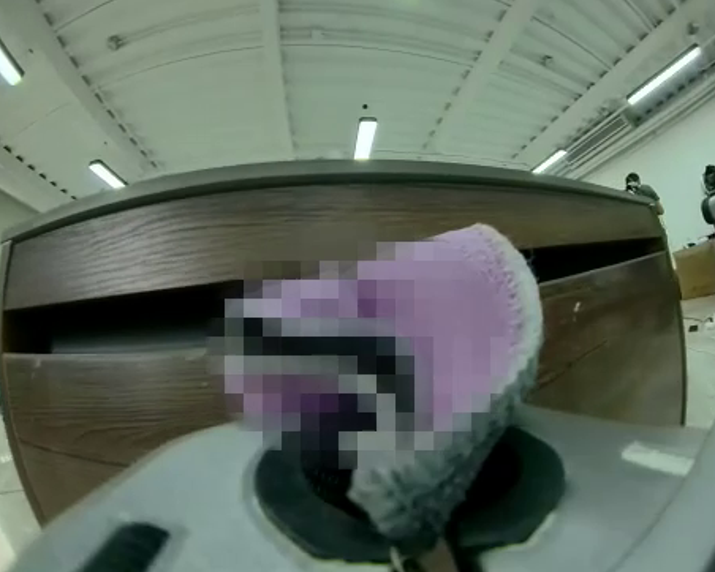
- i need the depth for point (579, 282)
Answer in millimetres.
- Approximately 141 millimetres.
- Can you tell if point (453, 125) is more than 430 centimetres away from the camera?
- No.
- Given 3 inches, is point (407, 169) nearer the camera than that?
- No.
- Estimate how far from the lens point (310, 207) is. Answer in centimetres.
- Approximately 12.1 centimetres.
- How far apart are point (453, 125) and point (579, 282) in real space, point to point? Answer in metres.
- Approximately 3.163 metres.
